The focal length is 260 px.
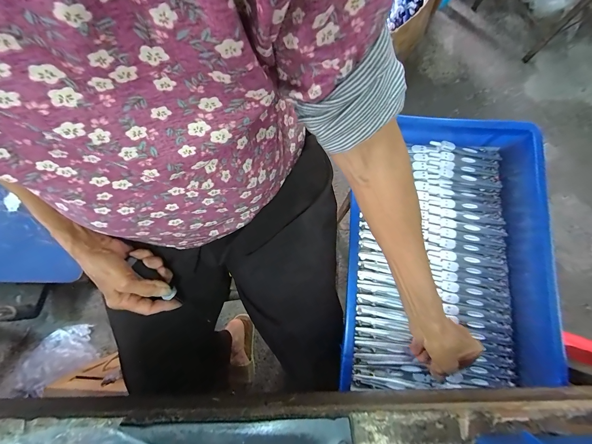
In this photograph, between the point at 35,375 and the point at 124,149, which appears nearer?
the point at 124,149

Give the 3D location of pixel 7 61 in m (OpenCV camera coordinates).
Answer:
(-0.134, -0.075, 0.123)

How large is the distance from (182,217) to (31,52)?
0.172 m

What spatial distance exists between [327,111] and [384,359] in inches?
14.54

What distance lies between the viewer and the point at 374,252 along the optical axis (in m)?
0.431

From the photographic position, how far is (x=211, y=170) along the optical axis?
0.231 meters

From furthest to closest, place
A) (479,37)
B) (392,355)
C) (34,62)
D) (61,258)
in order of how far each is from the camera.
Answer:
(479,37)
(61,258)
(392,355)
(34,62)

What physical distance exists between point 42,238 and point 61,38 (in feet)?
3.440

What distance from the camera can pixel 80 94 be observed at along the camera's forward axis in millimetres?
145

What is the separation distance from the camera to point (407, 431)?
0.247 meters

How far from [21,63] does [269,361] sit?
940 millimetres

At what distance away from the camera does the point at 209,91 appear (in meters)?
0.165

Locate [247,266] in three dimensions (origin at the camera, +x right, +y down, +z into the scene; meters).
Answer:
(-0.073, 0.068, 0.398)

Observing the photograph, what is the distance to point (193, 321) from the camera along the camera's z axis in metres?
0.508

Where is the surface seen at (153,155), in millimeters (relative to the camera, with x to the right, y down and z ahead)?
(-97, -45, 179)

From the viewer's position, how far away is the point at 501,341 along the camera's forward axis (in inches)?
15.78

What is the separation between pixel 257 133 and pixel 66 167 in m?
0.156

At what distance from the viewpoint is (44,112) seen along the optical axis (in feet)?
0.455

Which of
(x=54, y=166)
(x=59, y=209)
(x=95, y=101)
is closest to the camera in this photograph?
(x=95, y=101)

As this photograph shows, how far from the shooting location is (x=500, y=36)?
120.7 cm

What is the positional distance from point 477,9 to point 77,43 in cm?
174.4

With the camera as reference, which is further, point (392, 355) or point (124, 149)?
point (392, 355)
